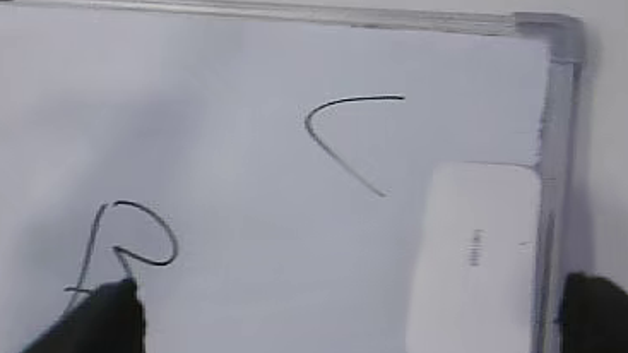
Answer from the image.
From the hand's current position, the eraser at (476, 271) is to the right.
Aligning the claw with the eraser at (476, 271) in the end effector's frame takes 71 mm right and 159 mm down.
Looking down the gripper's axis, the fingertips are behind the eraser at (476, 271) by 266 mm.
